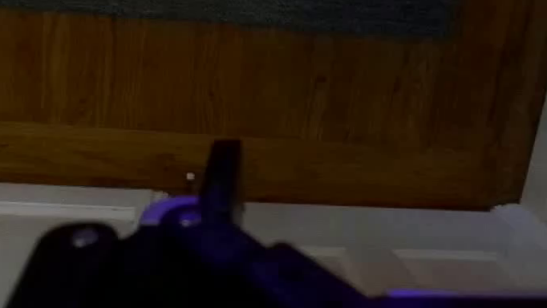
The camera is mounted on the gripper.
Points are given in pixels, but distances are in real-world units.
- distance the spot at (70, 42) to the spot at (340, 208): 71.9 centimetres
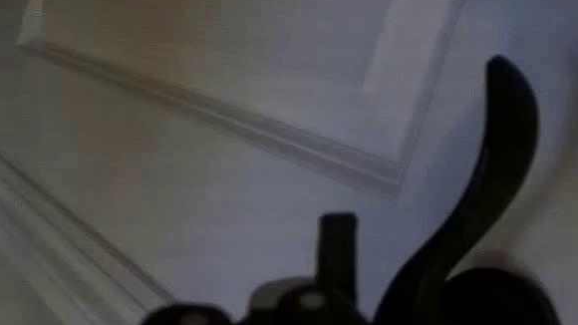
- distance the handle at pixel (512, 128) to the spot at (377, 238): 11.2 centimetres
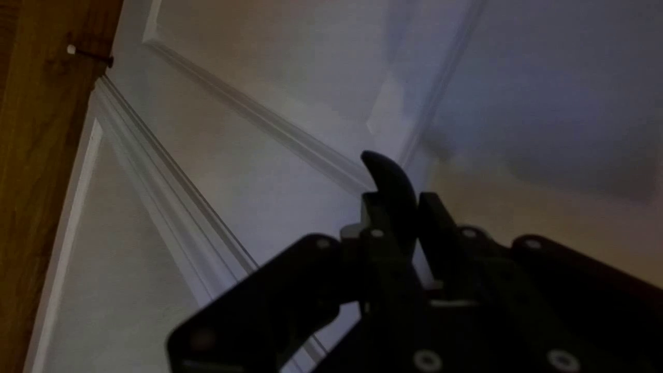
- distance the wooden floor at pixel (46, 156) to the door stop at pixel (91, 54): 25.1 centimetres
